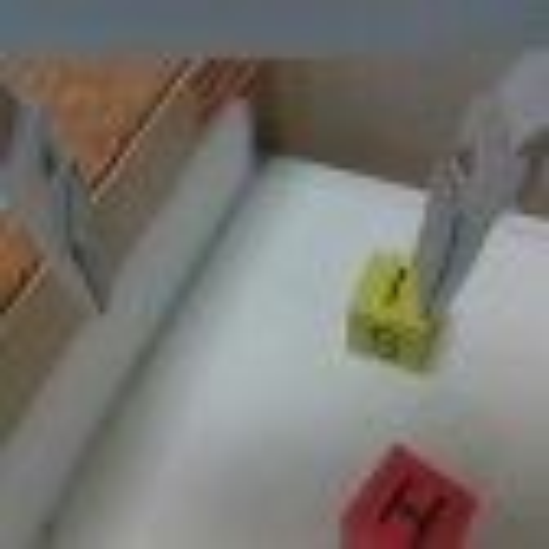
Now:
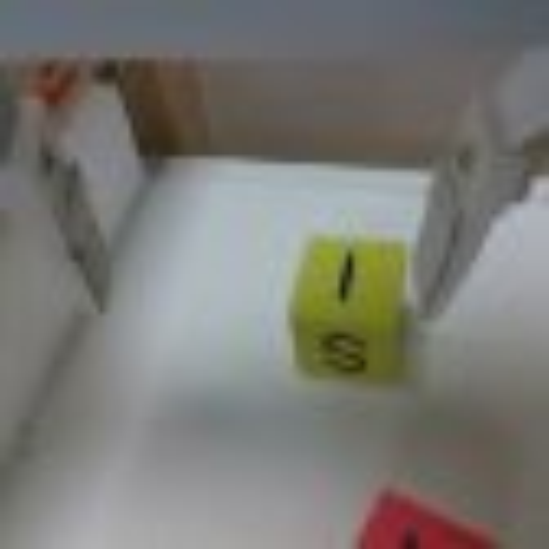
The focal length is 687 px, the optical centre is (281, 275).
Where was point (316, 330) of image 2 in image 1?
[365, 322]
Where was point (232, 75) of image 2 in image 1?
[335, 88]
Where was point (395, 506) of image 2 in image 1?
[398, 457]
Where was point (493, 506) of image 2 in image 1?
[474, 474]
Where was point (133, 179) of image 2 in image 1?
[243, 173]
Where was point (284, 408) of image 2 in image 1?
[332, 375]
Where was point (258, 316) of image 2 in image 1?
[324, 301]
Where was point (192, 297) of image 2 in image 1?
[275, 277]
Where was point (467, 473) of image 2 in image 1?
[460, 447]
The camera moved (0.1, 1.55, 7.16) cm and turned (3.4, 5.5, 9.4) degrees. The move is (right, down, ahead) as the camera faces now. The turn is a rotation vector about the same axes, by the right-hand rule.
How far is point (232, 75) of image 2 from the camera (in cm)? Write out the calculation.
Same point in image 1: (335, 88)
Lens distortion: small
With the camera's turn undone = (335, 88) rotated by (-3.4, -5.5, -9.4) degrees = (241, 130)
Shift in y = 130 - 75 = 55 px
Pixels from centre = 130 - 275 = -145 px
Depth = (focal length * move down - pixels from centre * move ahead) / shift = (687 * 1.55 - (-145) * 7.16) / 55 = (1064.85 - (-1038.2)) / 55 = 2103.05 / 55 = 38.2 cm
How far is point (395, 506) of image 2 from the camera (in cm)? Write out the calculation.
Same point in image 1: (398, 457)
Lens distortion: small
With the camera's turn undone = (398, 457) rotated by (-3.4, -5.5, -9.4) degrees = (364, 482)
Shift in x = 364 - 395 = -31 px
Pixels from centre = 364 - 281 = 83 px
Depth = (focal length * move right - pixels from centre * move ahead) / shift = (687 * 0.1 - 83 * 7.16) / (-31) = (68.7 - 594.28) / (-31) = -525.58 / (-31) = 17.0 cm
